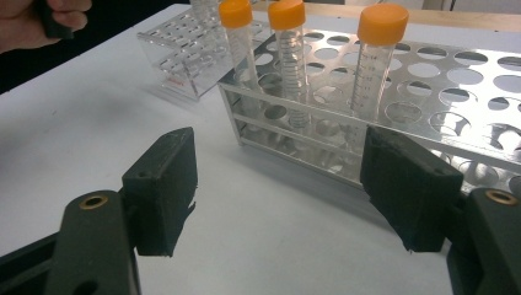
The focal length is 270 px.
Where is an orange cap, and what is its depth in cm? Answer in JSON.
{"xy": [383, 16], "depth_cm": 11.9}
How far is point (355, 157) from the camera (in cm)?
18.1
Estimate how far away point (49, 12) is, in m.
0.280
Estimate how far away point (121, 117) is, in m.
0.331
